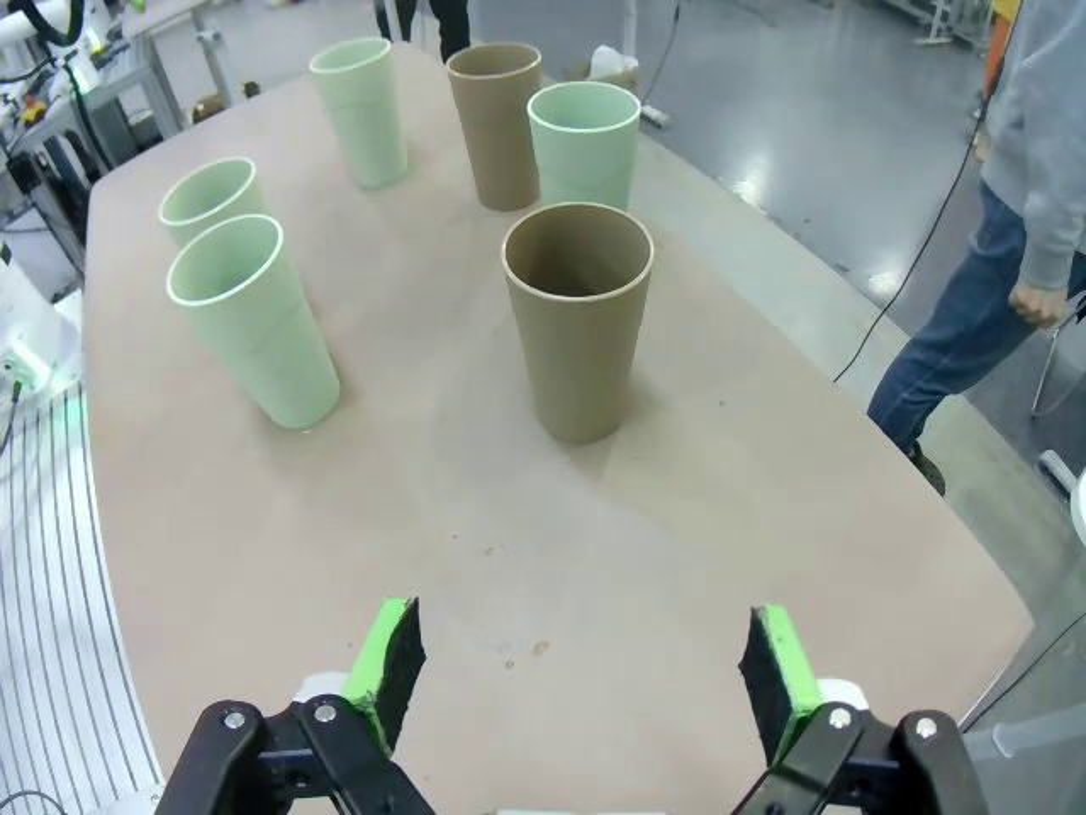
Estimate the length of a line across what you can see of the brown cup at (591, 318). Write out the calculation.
Physical span ≈ 7.6 cm
Edge pixels: (520, 335), (644, 307)
Span in the image = √((644 − 520)² + (335 − 307)²) = 127 px
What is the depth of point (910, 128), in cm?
232.4
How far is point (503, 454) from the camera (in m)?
0.449
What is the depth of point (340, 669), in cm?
36.6
